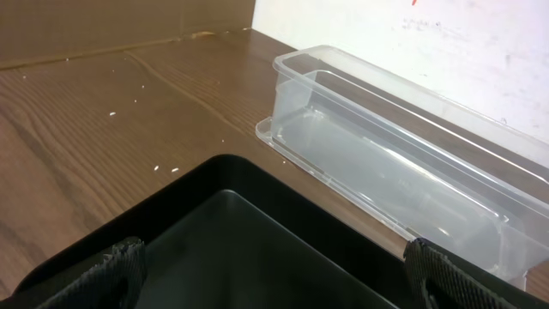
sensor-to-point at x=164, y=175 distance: 284 mm
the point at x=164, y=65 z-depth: 459 mm
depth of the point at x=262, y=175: 253 mm
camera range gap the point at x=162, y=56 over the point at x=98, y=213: 249 mm
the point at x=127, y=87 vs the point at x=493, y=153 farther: The point at x=127, y=87
